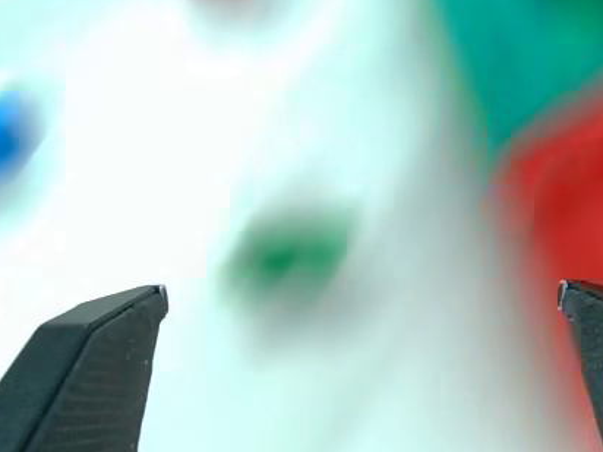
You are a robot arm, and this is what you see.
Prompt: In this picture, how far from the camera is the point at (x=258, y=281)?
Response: ~17.3 cm.

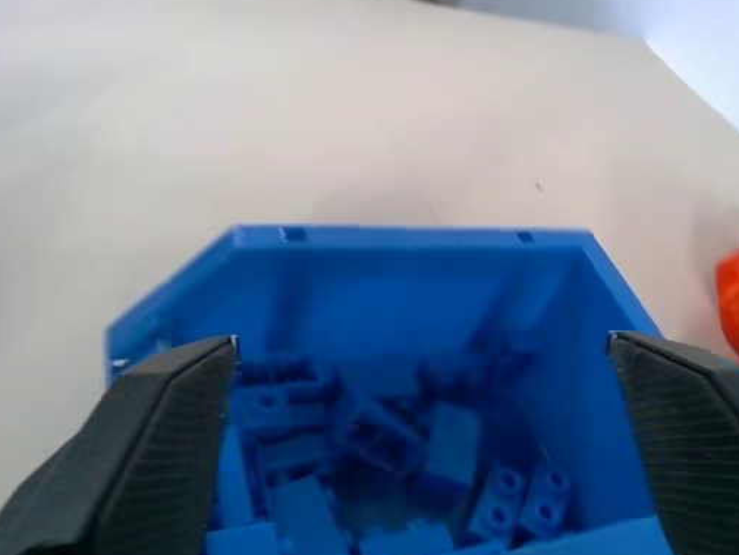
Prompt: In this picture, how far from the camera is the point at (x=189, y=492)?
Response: ~7.7 cm.

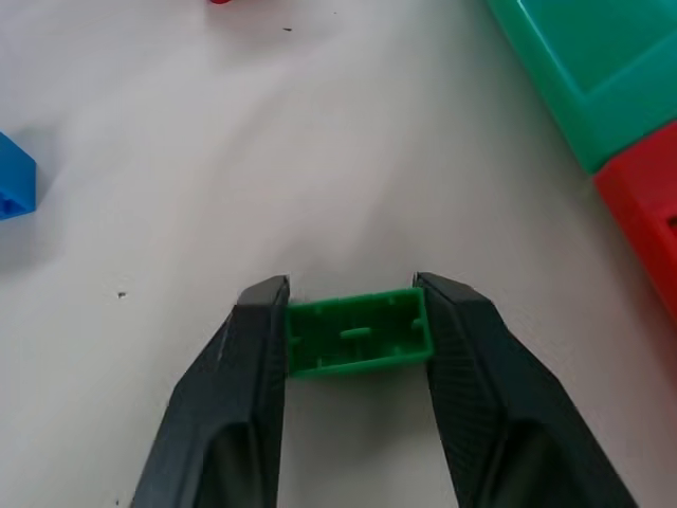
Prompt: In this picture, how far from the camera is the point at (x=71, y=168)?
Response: ~12.7 cm.

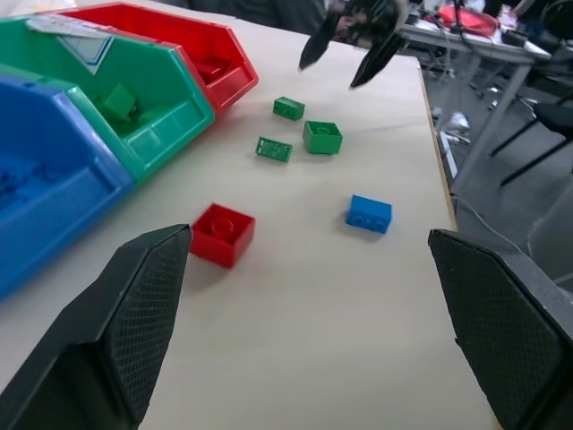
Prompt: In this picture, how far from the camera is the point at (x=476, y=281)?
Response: ~7.8 cm.

